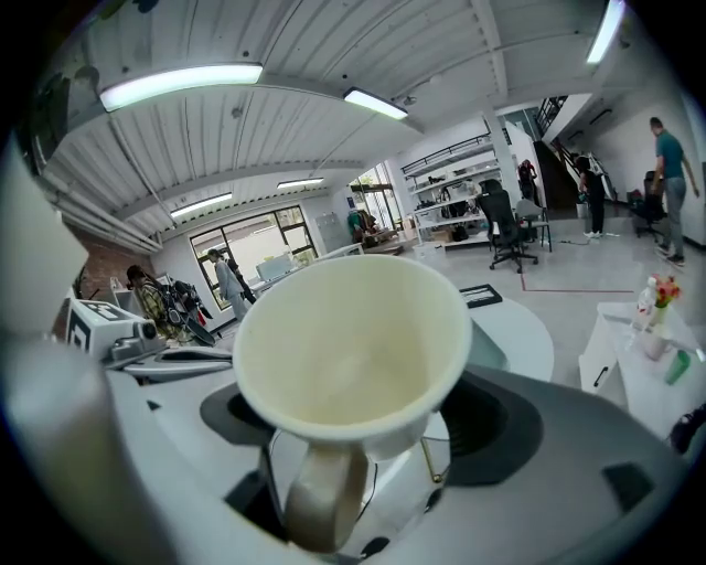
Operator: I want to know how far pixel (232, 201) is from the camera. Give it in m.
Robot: about 3.50 meters
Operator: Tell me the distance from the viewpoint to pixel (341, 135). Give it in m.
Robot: about 2.63 meters
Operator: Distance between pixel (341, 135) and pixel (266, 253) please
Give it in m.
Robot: about 3.81 meters
